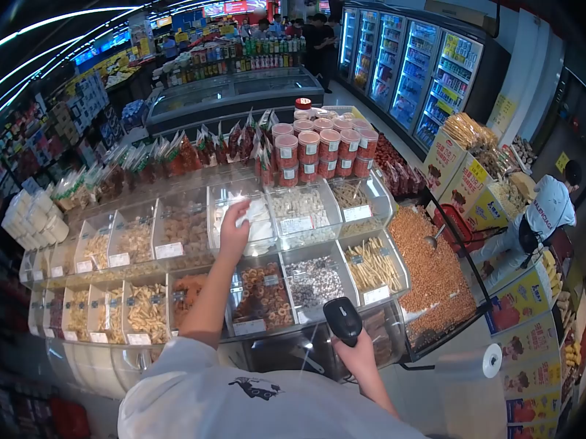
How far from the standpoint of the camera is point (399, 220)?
111.9 cm

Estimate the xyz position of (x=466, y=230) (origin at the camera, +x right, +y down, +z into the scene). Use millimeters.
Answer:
(1619, 94, 1646)

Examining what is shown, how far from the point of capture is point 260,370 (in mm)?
800

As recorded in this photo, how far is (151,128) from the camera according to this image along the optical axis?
2.14m

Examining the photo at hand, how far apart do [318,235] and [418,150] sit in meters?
2.63

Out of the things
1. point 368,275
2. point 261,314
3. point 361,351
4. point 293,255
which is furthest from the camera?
point 293,255

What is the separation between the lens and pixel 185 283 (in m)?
0.68

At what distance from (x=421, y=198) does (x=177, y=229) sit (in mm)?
1337

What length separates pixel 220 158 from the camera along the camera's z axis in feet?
2.43

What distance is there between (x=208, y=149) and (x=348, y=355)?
0.78m

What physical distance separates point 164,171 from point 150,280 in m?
0.41

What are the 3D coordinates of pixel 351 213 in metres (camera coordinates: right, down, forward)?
(0.180, -0.018, 0.682)

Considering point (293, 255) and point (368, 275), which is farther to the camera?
point (293, 255)

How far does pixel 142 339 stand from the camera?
53.0 centimetres

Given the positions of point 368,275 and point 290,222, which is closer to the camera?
point 290,222

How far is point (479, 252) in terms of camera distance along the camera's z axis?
53.71 inches

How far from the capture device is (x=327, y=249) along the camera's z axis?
2.696 feet

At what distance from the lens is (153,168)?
2.380 ft

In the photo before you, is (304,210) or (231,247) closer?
(231,247)

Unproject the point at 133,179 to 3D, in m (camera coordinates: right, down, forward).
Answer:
(-0.604, -0.157, 0.692)

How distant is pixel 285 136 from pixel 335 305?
18.93 inches

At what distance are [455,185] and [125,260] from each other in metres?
2.72

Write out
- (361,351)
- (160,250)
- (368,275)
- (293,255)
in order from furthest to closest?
(293,255) > (368,275) > (160,250) > (361,351)
